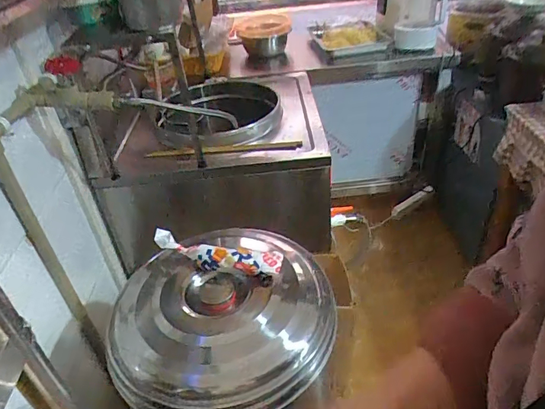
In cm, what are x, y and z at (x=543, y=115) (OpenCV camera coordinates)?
(81.3, -26.6, 128.6)

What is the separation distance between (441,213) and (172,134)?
3.967 feet

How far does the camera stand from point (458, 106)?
1719mm

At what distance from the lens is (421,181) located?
1845 mm

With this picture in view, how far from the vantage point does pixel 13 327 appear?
1.324ft

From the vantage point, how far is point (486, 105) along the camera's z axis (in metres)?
1.478

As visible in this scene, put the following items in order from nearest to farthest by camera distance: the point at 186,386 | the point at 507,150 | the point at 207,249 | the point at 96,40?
1. the point at 186,386
2. the point at 207,249
3. the point at 96,40
4. the point at 507,150

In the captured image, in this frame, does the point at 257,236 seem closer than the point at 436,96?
Yes

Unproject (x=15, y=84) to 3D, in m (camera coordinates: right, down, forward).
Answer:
(-0.503, -0.234, 0.837)

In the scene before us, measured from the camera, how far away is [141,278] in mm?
953

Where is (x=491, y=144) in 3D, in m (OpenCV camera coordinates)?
(0.797, -0.217, 1.559)

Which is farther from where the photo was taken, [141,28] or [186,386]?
[141,28]

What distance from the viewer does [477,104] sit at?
1469 millimetres

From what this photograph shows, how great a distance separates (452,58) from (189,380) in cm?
148.5

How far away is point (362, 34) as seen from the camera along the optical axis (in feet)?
5.830

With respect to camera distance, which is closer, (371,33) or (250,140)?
(250,140)

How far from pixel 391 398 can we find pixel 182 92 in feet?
4.015

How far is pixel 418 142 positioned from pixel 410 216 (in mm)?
311

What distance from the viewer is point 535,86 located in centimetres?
143.0

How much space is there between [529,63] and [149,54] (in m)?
1.204

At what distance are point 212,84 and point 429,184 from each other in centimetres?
102.2

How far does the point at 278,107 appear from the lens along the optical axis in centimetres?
123.3

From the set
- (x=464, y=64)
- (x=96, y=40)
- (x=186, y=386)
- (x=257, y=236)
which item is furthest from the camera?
(x=464, y=64)
